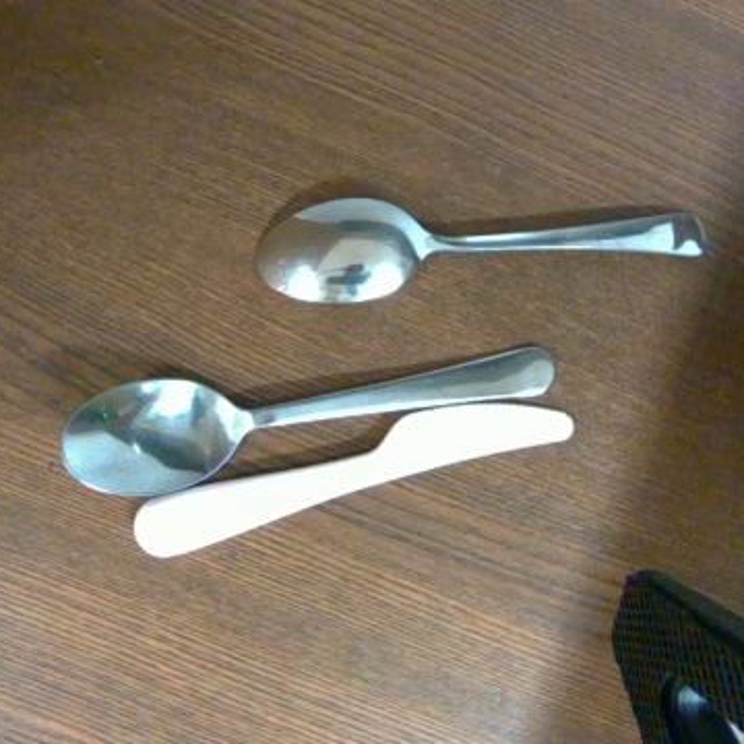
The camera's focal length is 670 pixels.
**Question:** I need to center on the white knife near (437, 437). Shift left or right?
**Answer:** right

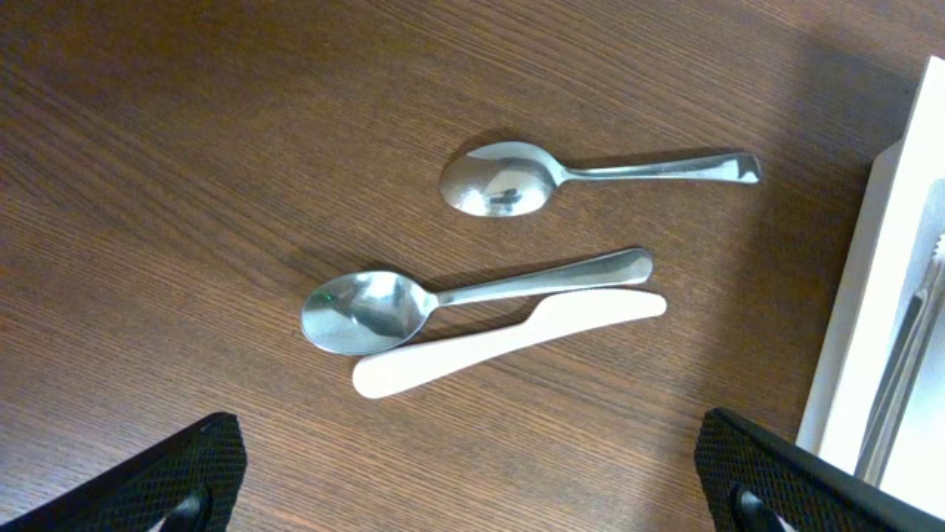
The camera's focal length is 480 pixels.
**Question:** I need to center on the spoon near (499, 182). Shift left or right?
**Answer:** right

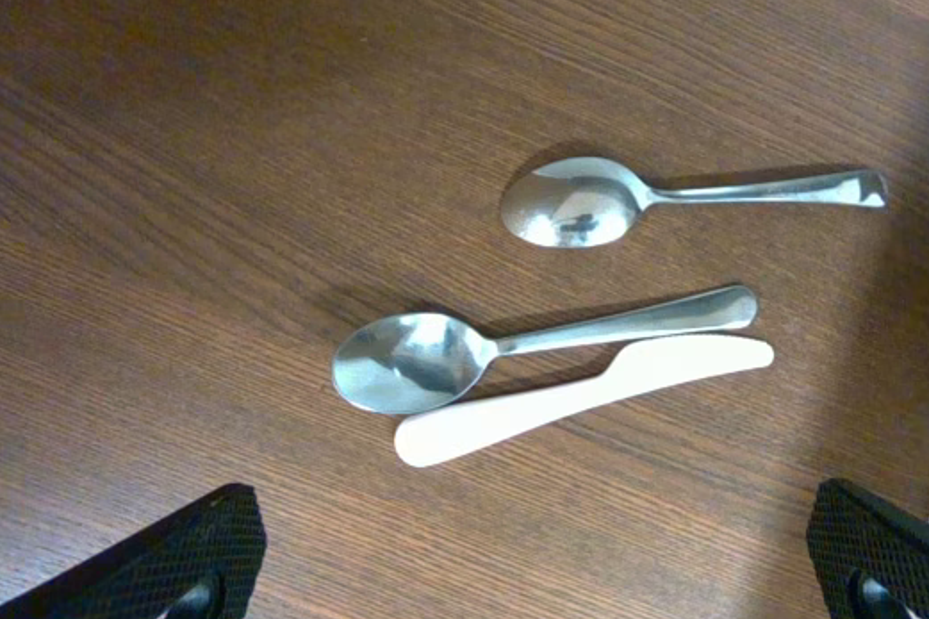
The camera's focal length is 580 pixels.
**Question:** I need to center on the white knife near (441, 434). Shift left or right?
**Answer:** left

